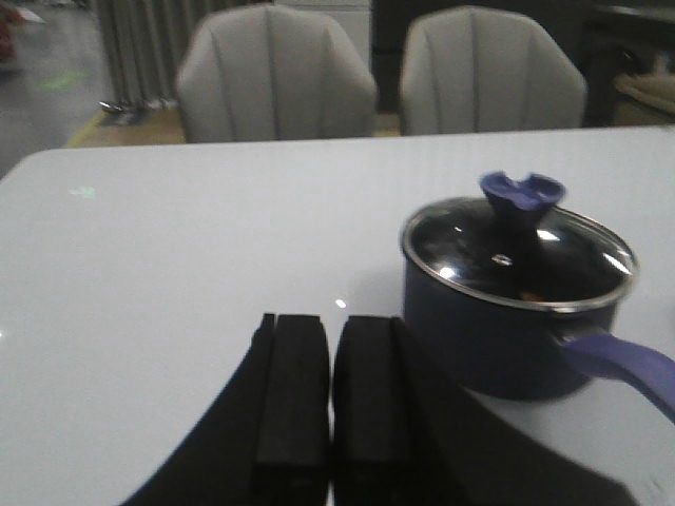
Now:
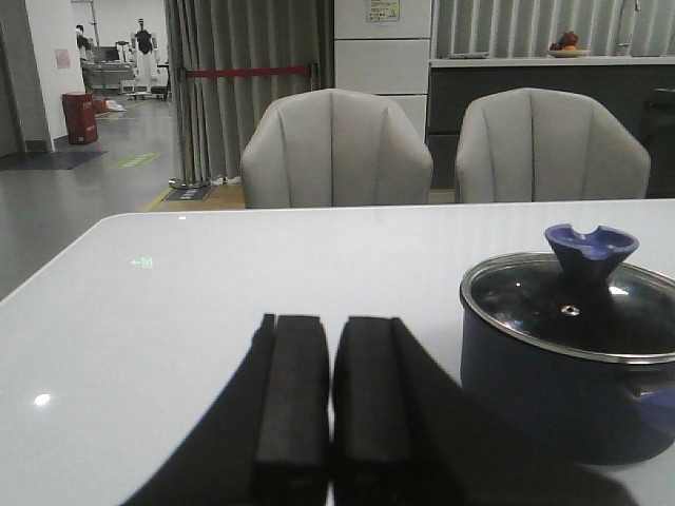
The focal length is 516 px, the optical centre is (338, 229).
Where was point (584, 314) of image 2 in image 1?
[516, 263]
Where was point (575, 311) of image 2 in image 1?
[507, 260]
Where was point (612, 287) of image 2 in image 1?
[542, 233]
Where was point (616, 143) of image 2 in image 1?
[556, 69]
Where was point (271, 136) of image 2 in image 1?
[206, 59]
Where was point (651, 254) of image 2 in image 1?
[584, 190]
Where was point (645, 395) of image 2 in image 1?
[570, 341]
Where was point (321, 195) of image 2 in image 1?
[264, 125]
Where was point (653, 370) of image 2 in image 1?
[576, 316]
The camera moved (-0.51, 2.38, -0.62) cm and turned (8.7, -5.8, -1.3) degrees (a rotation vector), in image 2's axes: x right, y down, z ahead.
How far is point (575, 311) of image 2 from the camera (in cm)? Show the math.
Same point in image 1: (507, 260)
Lens distortion: small
With the camera's turn undone = (507, 260) rotated by (-8.7, 5.8, 1.3) degrees = (570, 348)
Disparity in y = 348 - 311 = 37 px
Pixels from centre = 348 - 229 = 119 px
Depth = (focal length * move down - pixels from centre * move ahead) / disparity = (516 * 2.38 - 119 * (-0.62)) / 37 = (1228.08 - (-73.78)) / 37 = 1301.86 / 37 = 35.2 cm
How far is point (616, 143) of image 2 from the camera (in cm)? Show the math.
Same point in image 1: (556, 69)
Lens distortion: small
With the camera's turn undone = (556, 69) rotated by (-8.7, 5.8, 1.3) degrees = (614, 152)
Disparity in y = 152 - 143 = 9 px, too small to triangulate
Depth by eye ~ 128.5 cm
